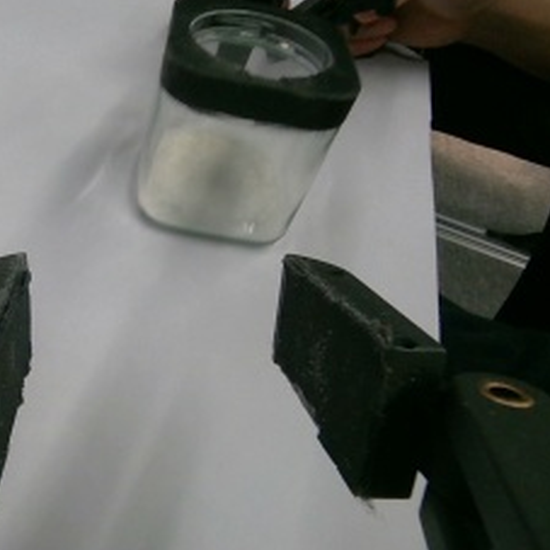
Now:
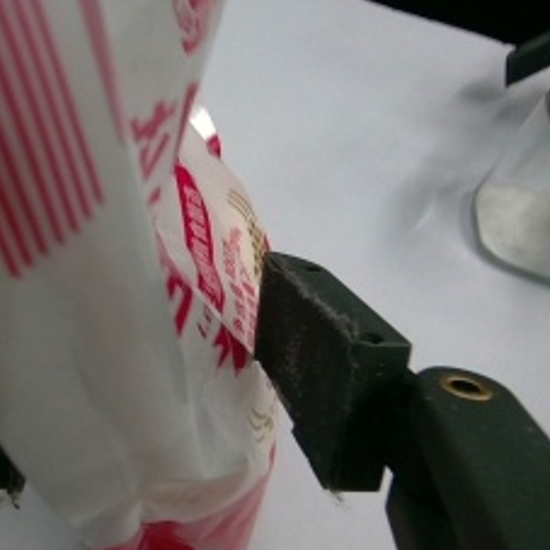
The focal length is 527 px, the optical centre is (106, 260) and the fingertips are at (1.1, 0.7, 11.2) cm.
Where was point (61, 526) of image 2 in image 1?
out of view
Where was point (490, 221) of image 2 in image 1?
[152, 178]
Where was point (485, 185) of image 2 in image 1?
[150, 137]
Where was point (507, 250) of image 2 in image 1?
[163, 209]
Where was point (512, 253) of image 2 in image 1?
[168, 211]
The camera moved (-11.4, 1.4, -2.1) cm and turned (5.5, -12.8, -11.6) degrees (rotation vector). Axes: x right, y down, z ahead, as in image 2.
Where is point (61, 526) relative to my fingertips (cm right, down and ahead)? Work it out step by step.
In image 1: out of view, so can't triangulate
Depth ~ 14.9 cm
Right of the camera = (x - centre x) * depth / focal length = (61 - 106) * 14.9 / 527 = -1.3 cm
Down from the camera = (y - centre y) * depth / focal length = (526 - 260) * 14.9 / 527 = 7.5 cm
From the fingertips = (right, down, depth) - fingertips = (-1.3, 7.5, 14.9) - (1.1, 0.7, 11.2) = (-2.4, 6.8, 3.7) cm
Would the fingertips close on that exact spot? no
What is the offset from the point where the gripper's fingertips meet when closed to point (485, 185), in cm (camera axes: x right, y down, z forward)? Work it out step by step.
In image 1: (150, 137)
Lens distortion: small
With the camera's turn undone = (150, 137) rotated by (-5.5, 12.8, 11.6) degrees = (290, 208)
Disparity in x = 290 - 485 = -195 px
Pixels from centre = 290 - 106 = 184 px
Depth = (focal length * move right - pixels from centre * move ahead) / disparity = (527 * (-11.4) - 184 * (-2.1)) / (-195) = (-6007.8 - (-386.4)) / (-195) = -5621.4 / (-195) = 28.8 cm
Right of the camera ~ 21.0 cm
Down from the camera ~ -4.2 cm
From the fingertips = (right, down, depth) - fingertips = (21.0, -4.2, 28.8) - (1.1, 0.7, 11.2) = (19.9, -4.9, 17.6) cm
Would the fingertips close on that exact spot? no
